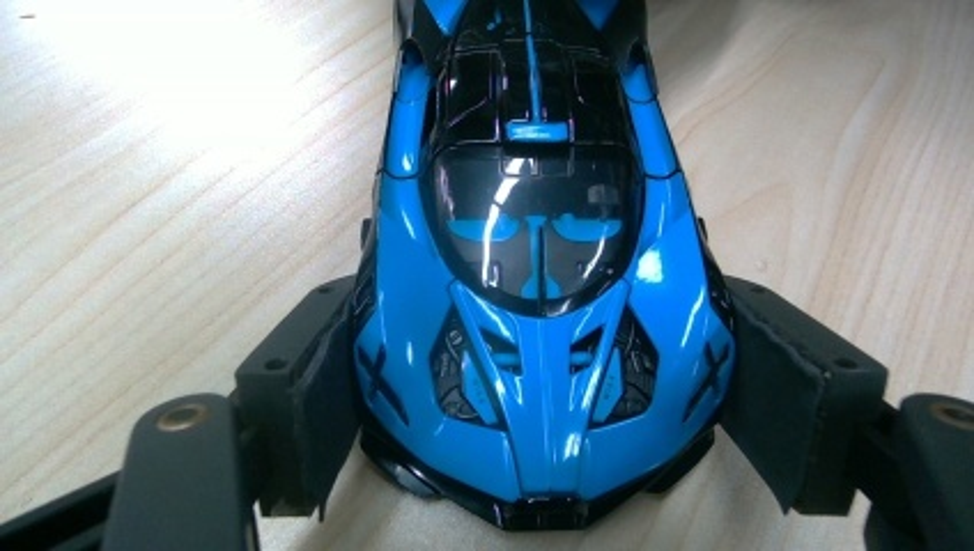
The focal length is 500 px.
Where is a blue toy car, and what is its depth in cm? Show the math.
Pixel: (543, 340)
Edges: (364, 264), (713, 264)
Apparent span = 713 - 364 = 349 px
Actual span ≈ 5.8 cm
Depth = focal length · actual span / apparent span = 500 · 5.8 / 349 = 8.3 cm
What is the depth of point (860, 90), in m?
0.15
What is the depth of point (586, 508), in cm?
7.2
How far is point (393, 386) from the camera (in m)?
0.07
